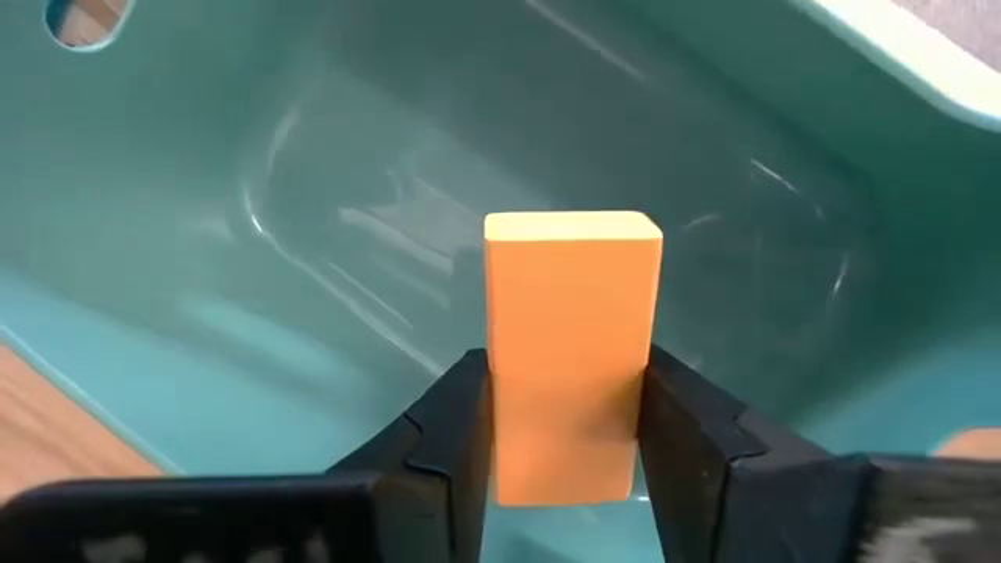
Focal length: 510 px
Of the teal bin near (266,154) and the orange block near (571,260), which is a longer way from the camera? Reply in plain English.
Of the pair the teal bin near (266,154) and the orange block near (571,260), the one farther out is the teal bin.

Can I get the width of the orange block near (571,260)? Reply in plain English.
The real width of the orange block near (571,260) is roughly 1.2 inches.

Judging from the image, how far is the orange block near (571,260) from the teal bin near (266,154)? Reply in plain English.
Straight-line distance, the orange block near (571,260) to the teal bin near (266,154): 4.9 inches.

